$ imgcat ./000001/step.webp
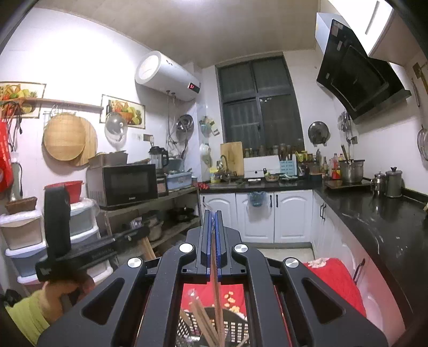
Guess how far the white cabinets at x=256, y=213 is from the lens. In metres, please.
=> It's roughly 1.66 metres from the lens.
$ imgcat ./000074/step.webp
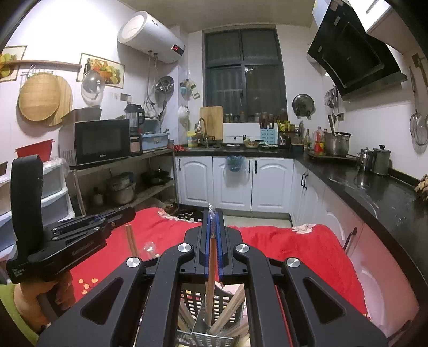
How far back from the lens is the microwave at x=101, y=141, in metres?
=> 0.83 metres from the camera.
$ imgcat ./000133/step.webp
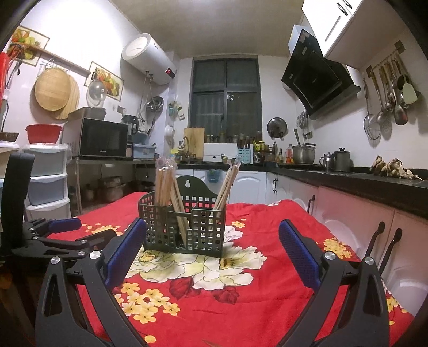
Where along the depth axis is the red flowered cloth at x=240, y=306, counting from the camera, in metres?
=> About 0.17 metres.
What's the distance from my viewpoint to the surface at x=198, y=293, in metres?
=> Roughly 0.20 metres.
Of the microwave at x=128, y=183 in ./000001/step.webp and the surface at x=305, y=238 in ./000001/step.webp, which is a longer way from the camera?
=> Looks like the surface at x=305, y=238 in ./000001/step.webp.
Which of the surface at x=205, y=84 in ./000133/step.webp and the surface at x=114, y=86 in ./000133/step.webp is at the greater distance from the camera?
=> The surface at x=205, y=84 in ./000133/step.webp lies farther out.
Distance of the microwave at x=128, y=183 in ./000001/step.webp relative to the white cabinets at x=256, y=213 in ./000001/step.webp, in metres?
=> I get 1.27 metres.
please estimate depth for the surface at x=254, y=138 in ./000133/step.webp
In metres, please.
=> 2.31 metres or so.
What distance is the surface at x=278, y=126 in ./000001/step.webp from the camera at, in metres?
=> Around 2.11 metres.
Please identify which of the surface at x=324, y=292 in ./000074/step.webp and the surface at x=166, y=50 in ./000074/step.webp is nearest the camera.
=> The nearer one is the surface at x=324, y=292 in ./000074/step.webp.
